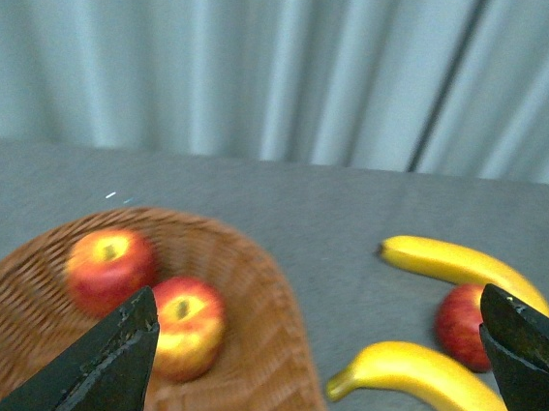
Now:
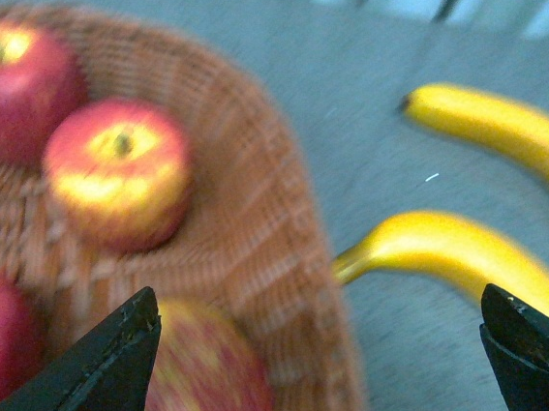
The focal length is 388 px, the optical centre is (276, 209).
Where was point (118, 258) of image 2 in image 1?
[174, 384]
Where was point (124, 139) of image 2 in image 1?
[183, 305]
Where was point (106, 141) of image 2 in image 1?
[173, 307]
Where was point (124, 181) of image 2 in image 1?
[185, 333]
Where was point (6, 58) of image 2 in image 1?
[115, 254]
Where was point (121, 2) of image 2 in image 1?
[169, 179]
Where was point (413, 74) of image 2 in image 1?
[391, 220]
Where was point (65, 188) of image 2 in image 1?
hidden
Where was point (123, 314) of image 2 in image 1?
on the gripper
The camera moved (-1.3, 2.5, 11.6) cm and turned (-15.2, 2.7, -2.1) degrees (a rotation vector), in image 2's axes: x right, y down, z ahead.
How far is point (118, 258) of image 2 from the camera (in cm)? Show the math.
Same point in image 1: (174, 384)
Lens distortion: small
Without the rotation = (174, 384) rotated by (15.2, -2.7, 2.1) degrees = (159, 269)
Shift in x = 159 - 118 = 41 px
Pixels from centre = 159 - 276 = -117 px
Depth = (focal length * move right - pixels from centre * move ahead) / shift = (388 * (-1.3) - (-117) * 11.6) / 41 = (-504.4 - (-1357.2)) / 41 = 852.8 / 41 = 20.8 cm
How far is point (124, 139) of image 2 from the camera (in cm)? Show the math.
Same point in image 1: (183, 305)
Lens distortion: small
Without the rotation = (183, 305) rotated by (15.2, -2.7, 2.1) degrees = (165, 197)
Shift in y = 197 - 139 = 58 px
Pixels from centre = 197 - 209 = -12 px
Depth = (focal length * move down - pixels from centre * move ahead) / shift = (388 * 2.5 - (-12) * 11.6) / 58 = (970 - (-139.2)) / 58 = 1109.2 / 58 = 19.1 cm
